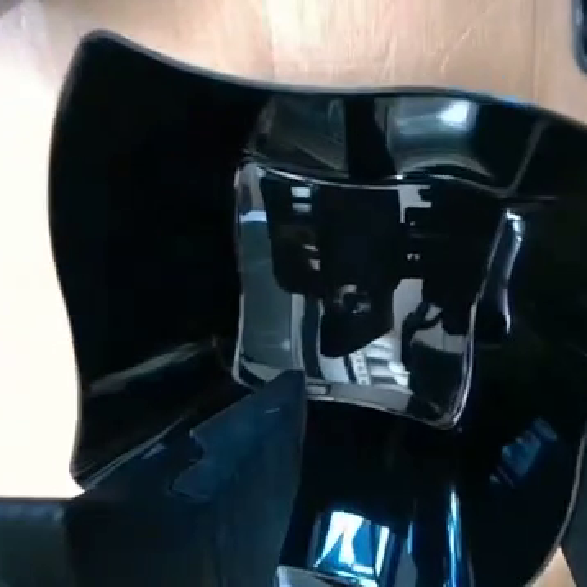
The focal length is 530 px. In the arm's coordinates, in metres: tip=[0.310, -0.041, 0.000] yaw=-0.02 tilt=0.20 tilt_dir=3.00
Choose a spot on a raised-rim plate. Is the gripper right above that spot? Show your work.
Raised-rim plate: at (361, 320)
Where the gripper would land: (404, 366)
Offset right in the image ≈ -0.009 m
Offset up in the image ≈ 0.010 m
Image right, in the arm's axes = (cos(yaw), sin(yaw)) = (cos(-0.02), sin(-0.02)) = (1.000, -0.020)
Image up, in the arm's axes = (-sin(yaw), cos(yaw)) = (0.020, 1.000)
Move = offset right × image right + offset up × image up = -0.009 × (1.000, -0.020) + 0.010 × (0.020, 1.000) = (-0.009, 0.010) m
Goal = tip + move = (0.310, -0.041) + (-0.009, 0.010) = (0.301, -0.031) m
Length of the move = √((-0.009)² + 0.010²) = 0.013 m
Lined up (within 0.02 m)? 0.013 < 0.02, so yes
